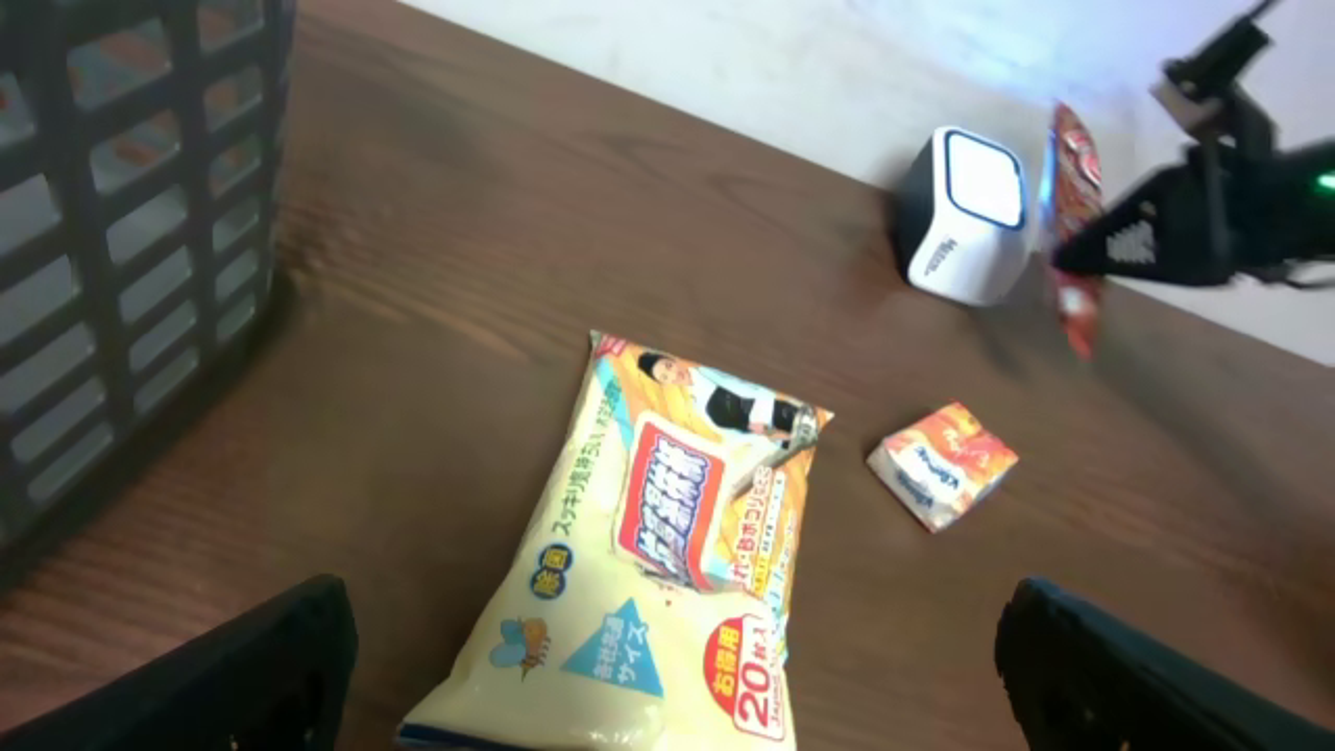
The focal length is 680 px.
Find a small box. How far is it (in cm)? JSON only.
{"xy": [943, 464], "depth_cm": 36.2}
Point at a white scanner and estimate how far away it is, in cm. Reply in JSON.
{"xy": [971, 192], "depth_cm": 50.5}
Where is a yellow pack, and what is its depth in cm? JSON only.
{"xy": [668, 545], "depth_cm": 25.3}
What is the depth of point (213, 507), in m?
0.247
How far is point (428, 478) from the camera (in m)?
0.284
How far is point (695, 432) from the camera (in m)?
0.306
